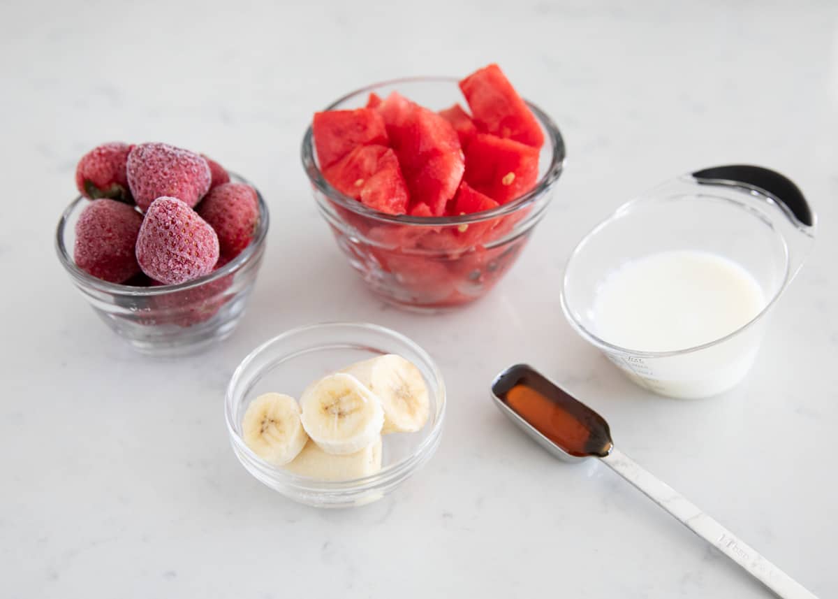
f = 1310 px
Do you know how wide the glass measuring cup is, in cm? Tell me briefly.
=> Edge to edge, the glass measuring cup spans 8.9 cm.
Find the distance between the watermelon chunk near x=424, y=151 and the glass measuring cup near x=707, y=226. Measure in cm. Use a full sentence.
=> Between the watermelon chunk near x=424, y=151 and the glass measuring cup near x=707, y=226, the distance is 14.8 cm.
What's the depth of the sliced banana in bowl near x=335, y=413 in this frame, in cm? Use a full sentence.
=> Measured from the camera, the sliced banana in bowl near x=335, y=413 is 54.1 cm away.
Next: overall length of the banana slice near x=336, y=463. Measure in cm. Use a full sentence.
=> Taking its longest dimension, the banana slice near x=336, y=463 measures about 4.0 cm.
